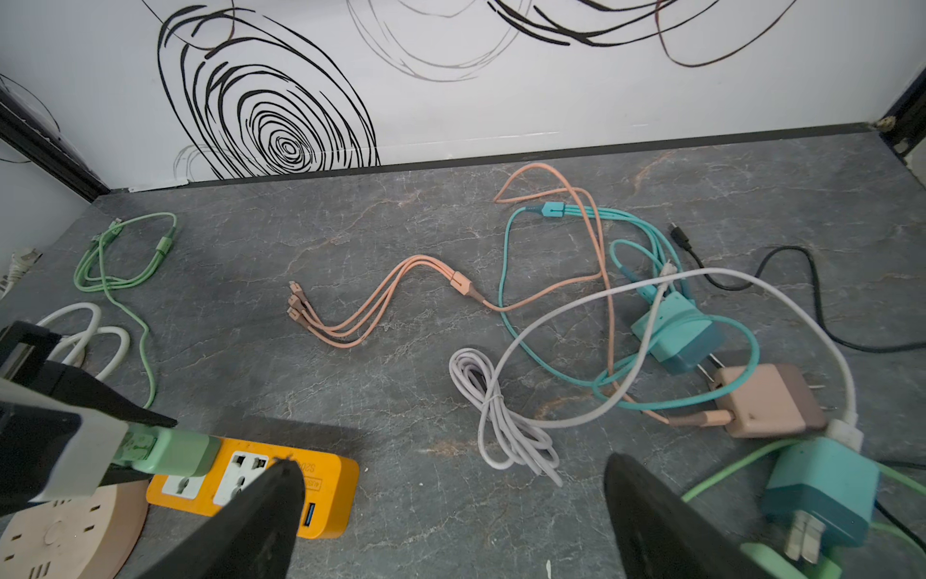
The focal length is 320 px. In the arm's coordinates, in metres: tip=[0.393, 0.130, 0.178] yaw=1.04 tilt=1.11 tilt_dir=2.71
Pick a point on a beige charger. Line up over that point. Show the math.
Beige charger: at (767, 401)
Where the gripper would land: (498, 509)
Gap right in the picture ≈ 0.180 m
Gap up in the picture ≈ 0.050 m
Picture right, in the arm's axes = (cos(yaw), sin(yaw)) = (cos(1.04), sin(1.04)) = (0.506, 0.862)
Picture up, in the arm's axes = (-sin(yaw), cos(yaw)) = (-0.862, 0.506)
Move = gap right × picture right + gap up × picture up = 0.180 × (0.506, 0.862) + 0.050 × (-0.862, 0.506) = (0.048, 0.180) m
New position = tip + move = (0.393, 0.130) + (0.048, 0.180) = (0.441, 0.310) m
Length of the move = √(0.048² + 0.180²) = 0.186 m
Already lined up (within 0.02 m)? 0.186 ≥ 0.02, so no
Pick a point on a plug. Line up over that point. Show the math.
Plug: at (175, 454)
Where the gripper would land: (498, 509)
Gap right in the picture ≈ -0.216 m
Gap up in the picture ≈ 0.032 m
Picture right, in the arm's axes = (cos(yaw), sin(yaw)) = (cos(1.04), sin(1.04)) = (0.506, 0.862)
Picture up, in the arm's axes = (-sin(yaw), cos(yaw)) = (-0.862, 0.506)
Move = gap right × picture right + gap up × picture up = -0.216 × (0.506, 0.862) + 0.032 × (-0.862, 0.506) = (-0.137, -0.170) m
New position = tip + move = (0.393, 0.130) + (-0.137, -0.170) = (0.256, -0.040) m
Length of the move = √((-0.137)² + (-0.170)²) = 0.218 m
Already lined up (within 0.02 m)? 0.218 ≥ 0.02, so no
